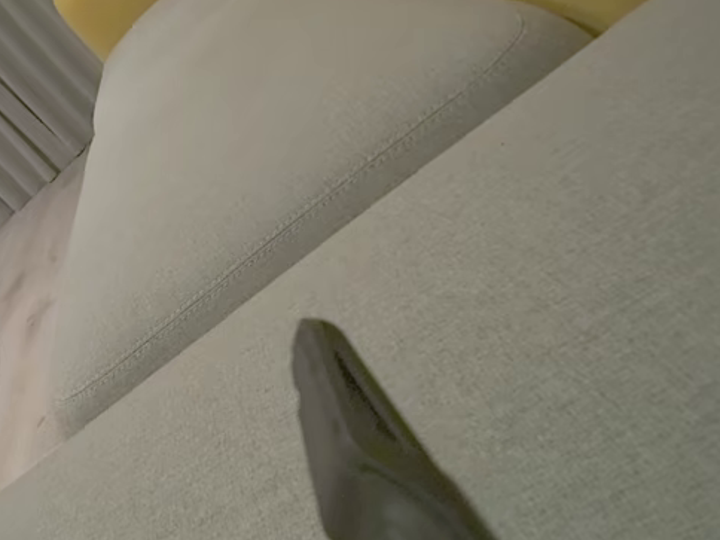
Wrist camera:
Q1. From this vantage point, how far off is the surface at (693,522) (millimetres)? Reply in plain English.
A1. The surface at (693,522) lies at roughly 212 mm from the camera.

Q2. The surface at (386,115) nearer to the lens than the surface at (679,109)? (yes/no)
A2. no

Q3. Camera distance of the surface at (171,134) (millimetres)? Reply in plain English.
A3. The surface at (171,134) is at a depth of 924 mm.

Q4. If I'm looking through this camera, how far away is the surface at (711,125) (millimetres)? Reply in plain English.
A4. The range from the camera to the surface at (711,125) is 328 mm.

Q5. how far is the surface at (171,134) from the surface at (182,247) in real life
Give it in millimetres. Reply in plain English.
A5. As the crow flies, the surface at (182,247) to the surface at (171,134) is 326 mm.

